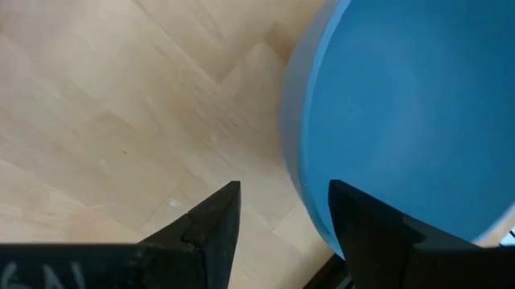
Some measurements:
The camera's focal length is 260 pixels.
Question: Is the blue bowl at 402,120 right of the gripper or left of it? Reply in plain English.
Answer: Right, I think.

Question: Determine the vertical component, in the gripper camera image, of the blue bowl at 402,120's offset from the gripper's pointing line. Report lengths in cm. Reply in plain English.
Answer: That's 1.3 centimetres up, gripper frame.

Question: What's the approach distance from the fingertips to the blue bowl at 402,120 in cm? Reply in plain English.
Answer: Close to 6.2 centimetres.

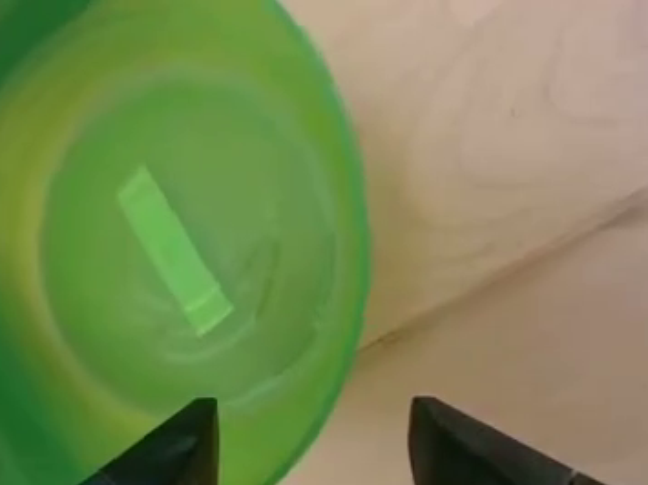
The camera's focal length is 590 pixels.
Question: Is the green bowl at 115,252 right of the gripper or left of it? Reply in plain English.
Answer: Left, I think.

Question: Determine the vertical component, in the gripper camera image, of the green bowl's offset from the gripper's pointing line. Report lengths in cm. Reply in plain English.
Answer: That's 2.2 centimetres up, gripper frame.

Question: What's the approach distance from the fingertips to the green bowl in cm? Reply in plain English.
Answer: Close to 5.7 centimetres.

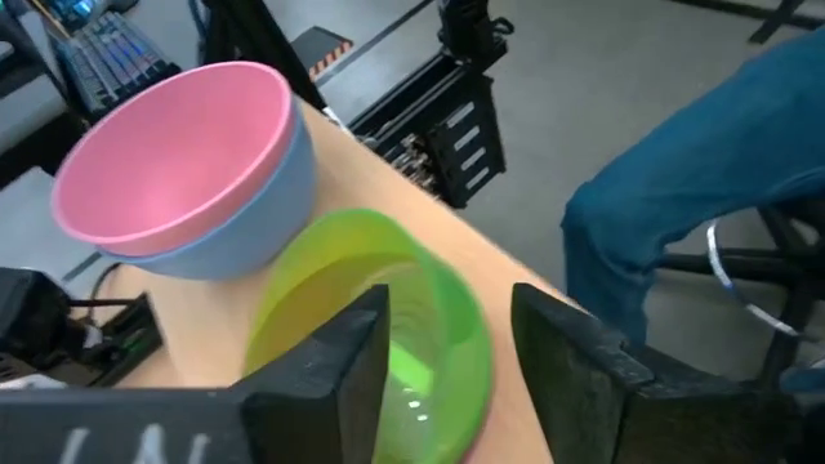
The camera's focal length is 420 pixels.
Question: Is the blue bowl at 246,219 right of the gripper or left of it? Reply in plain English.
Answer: Left, I think.

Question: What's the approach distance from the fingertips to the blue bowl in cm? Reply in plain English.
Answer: Close to 12.3 centimetres.

